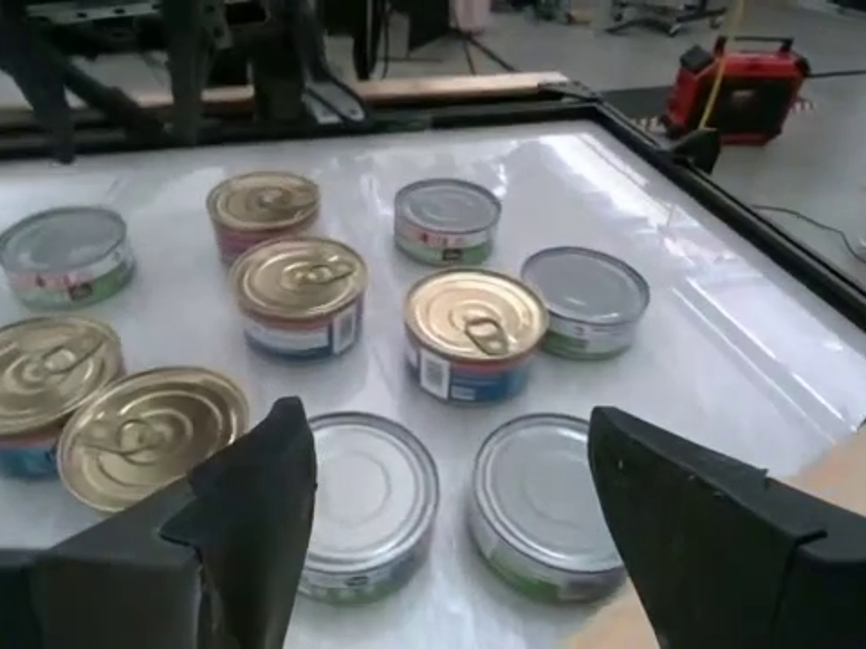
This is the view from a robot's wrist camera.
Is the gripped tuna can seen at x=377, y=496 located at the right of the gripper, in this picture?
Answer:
Nope
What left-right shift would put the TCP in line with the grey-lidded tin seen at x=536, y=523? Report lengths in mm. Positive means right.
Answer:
48
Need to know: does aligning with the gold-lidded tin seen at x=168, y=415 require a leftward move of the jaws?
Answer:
Yep
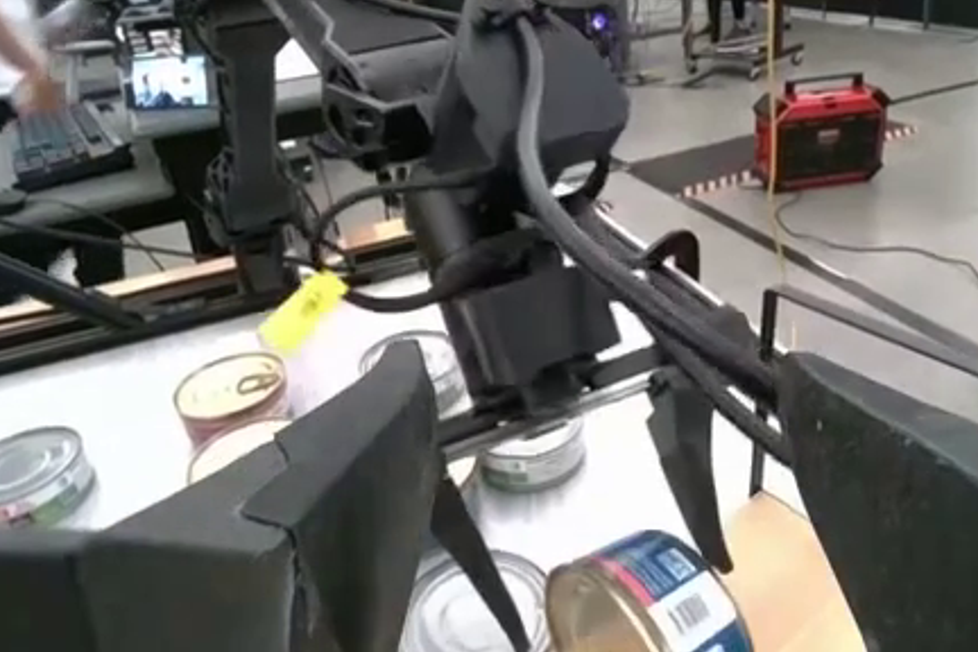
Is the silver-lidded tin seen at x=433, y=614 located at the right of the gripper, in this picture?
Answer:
Nope
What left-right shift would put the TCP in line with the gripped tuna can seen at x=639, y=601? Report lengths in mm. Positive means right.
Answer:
25
